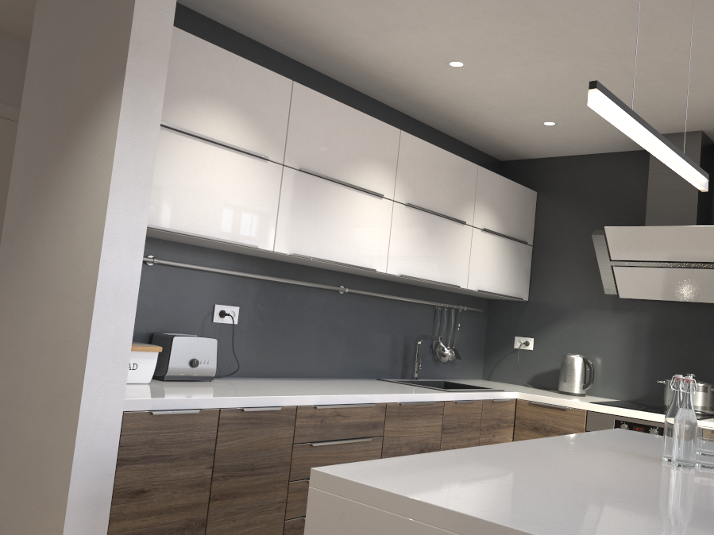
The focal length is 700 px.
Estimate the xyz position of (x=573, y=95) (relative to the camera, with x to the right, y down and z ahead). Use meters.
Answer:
(1.16, -0.92, 3.75)

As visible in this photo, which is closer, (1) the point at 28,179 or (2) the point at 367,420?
(1) the point at 28,179

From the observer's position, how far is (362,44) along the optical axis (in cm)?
336

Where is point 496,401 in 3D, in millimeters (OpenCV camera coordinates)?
(821, 786, 4131)

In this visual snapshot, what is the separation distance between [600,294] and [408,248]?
1.57 m

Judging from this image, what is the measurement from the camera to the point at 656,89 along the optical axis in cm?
354

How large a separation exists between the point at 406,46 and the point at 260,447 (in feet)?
6.38

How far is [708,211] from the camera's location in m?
4.24

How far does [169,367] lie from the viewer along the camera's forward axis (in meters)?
2.94

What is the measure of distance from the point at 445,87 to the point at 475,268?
3.95ft

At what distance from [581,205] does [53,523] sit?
3840 mm

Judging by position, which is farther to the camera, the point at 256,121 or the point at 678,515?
the point at 256,121

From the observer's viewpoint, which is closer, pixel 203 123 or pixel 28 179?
pixel 28 179

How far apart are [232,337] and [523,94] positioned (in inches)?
79.7

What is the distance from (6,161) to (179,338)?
161 cm

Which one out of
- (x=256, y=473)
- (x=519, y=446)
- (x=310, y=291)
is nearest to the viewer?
(x=519, y=446)

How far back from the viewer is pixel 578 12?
2.81 metres

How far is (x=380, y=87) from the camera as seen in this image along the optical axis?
3956 millimetres

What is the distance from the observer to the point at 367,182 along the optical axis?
144 inches

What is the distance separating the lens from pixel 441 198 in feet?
13.7

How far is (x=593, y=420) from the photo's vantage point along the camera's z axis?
4.02 m

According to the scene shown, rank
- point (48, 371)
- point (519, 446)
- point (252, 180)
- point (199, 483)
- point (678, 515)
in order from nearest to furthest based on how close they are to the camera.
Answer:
1. point (678, 515)
2. point (519, 446)
3. point (48, 371)
4. point (199, 483)
5. point (252, 180)

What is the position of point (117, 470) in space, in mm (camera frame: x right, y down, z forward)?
(-779, 659, 2302)
